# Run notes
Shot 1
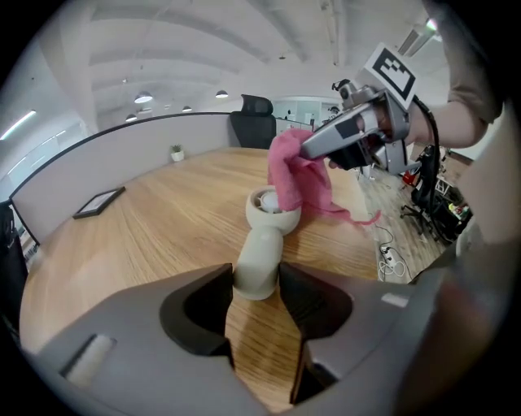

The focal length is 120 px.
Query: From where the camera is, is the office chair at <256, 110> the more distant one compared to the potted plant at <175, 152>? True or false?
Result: True.
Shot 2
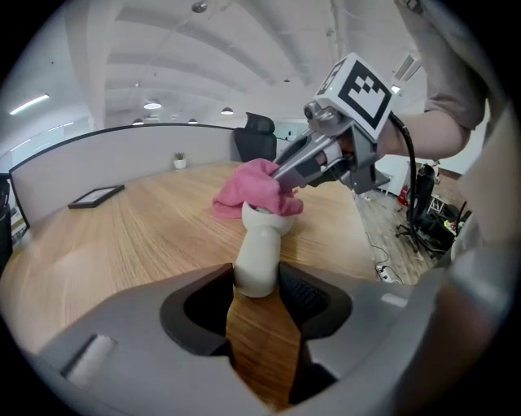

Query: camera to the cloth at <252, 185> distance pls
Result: 14.8 cm.
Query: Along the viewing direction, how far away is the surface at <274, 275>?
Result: 9.7 cm.
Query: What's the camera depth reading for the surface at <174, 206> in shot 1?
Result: 23.0 cm.
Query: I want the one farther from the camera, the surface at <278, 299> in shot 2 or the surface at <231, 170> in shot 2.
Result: The surface at <231, 170> in shot 2.
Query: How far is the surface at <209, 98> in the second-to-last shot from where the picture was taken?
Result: 430.6 cm.
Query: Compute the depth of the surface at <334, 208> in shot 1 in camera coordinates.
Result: 20.3 cm.
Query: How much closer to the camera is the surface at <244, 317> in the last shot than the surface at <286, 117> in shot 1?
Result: 428.0 cm.
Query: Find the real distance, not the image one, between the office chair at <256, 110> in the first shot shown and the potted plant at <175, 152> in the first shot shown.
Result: 75.7 cm.
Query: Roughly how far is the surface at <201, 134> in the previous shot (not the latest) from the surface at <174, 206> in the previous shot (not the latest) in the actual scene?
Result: 64.0 cm.
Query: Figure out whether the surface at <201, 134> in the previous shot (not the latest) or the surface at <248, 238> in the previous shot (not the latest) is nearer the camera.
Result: The surface at <248, 238> in the previous shot (not the latest).
